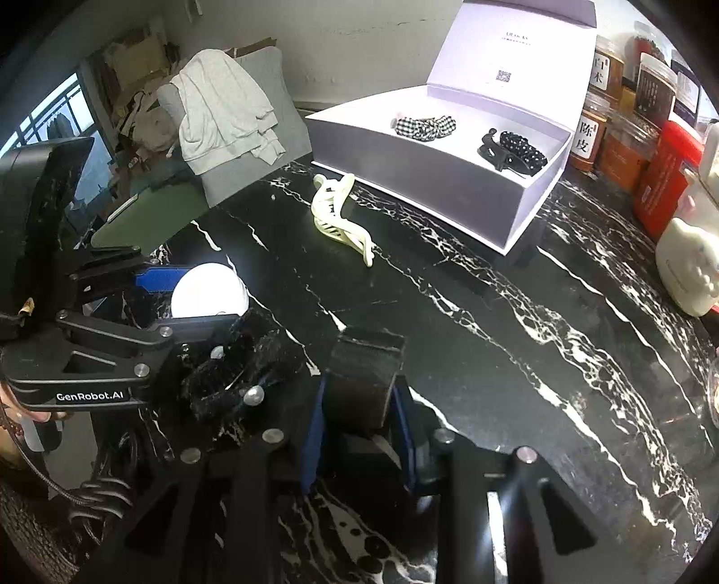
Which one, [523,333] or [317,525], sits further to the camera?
[523,333]

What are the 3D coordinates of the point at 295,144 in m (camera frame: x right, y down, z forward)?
(-0.209, -0.560, 0.793)

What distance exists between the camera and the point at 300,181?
258mm

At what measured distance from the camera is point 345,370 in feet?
0.34

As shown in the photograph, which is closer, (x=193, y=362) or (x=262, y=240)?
(x=193, y=362)

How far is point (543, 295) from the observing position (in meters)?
0.15

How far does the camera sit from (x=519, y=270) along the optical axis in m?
0.17

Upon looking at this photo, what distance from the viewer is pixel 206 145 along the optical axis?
612mm

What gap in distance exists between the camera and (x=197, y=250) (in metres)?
0.22

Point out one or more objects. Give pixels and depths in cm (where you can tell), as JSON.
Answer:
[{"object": "black ring-shaped band", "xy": [365, 375]}, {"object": "grey chair", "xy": [294, 126], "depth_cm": 77.2}, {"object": "black fuzzy hair clip", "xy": [238, 373], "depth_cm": 12.4}]

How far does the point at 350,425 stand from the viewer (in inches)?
4.52

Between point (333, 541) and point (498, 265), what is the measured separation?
19.3 cm

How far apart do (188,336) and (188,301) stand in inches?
1.43

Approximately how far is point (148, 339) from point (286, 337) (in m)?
0.08

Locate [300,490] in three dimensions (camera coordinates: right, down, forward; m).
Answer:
(-0.015, 0.049, 0.063)

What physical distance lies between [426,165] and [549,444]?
0.19 meters

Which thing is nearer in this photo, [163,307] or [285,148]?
[163,307]

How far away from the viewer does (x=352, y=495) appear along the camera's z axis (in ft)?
0.36
